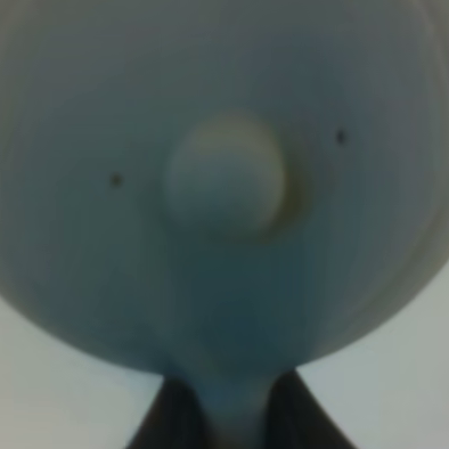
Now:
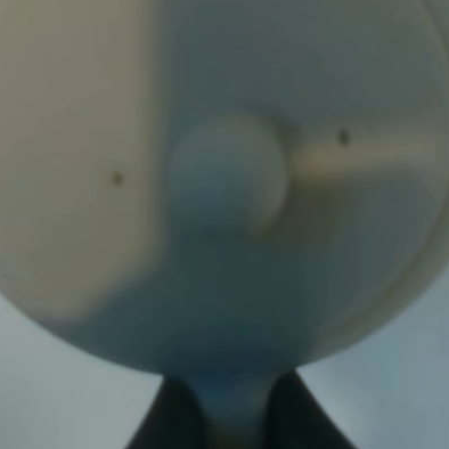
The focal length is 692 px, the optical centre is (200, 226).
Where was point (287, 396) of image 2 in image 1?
on the gripper
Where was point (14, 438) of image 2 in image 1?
out of view
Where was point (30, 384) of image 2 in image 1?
out of view
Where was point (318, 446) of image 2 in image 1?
on the gripper
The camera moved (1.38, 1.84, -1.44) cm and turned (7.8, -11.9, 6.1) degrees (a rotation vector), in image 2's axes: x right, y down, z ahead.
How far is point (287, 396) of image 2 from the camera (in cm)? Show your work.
Match in image 1: it moves with the camera, so can't triangulate
Estimated depth ≈ 10.5 cm
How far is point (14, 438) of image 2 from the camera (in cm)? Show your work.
Match in image 1: out of view, so can't triangulate
Estimated depth ≈ 26.2 cm
